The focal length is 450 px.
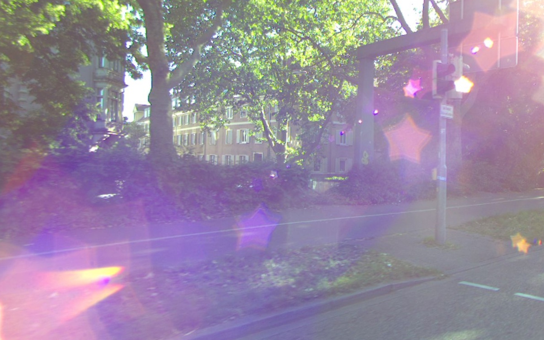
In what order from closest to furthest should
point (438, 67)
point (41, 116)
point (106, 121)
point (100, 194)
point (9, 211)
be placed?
point (438, 67) < point (9, 211) < point (100, 194) < point (41, 116) < point (106, 121)

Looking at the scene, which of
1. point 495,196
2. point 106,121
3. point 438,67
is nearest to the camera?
point 438,67

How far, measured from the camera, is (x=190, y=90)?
3383 cm

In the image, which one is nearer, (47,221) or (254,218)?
(47,221)

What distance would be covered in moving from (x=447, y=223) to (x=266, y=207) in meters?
4.06

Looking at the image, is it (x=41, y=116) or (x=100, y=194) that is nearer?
(x=100, y=194)

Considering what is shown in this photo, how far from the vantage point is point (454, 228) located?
8862 mm

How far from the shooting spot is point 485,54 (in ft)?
36.1

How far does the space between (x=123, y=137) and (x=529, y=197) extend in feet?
43.7

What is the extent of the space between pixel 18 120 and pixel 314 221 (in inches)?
915

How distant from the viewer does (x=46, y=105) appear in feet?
72.5

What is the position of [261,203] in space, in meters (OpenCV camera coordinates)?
(-0.23, 0.76, 10.71)

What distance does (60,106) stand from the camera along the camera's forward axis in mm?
22528

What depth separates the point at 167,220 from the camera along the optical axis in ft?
29.0

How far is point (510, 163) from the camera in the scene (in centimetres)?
1866

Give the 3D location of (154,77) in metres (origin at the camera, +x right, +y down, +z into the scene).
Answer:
(-2.46, -1.89, 9.64)

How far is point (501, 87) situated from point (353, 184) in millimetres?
11427

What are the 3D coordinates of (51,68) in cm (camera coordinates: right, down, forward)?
(-987, -443, 2087)

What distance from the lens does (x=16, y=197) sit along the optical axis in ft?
28.8

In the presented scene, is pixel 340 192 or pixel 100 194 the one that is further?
pixel 340 192

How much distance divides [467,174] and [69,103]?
57.7 ft

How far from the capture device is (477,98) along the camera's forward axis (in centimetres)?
1820

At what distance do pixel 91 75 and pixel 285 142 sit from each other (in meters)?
15.9
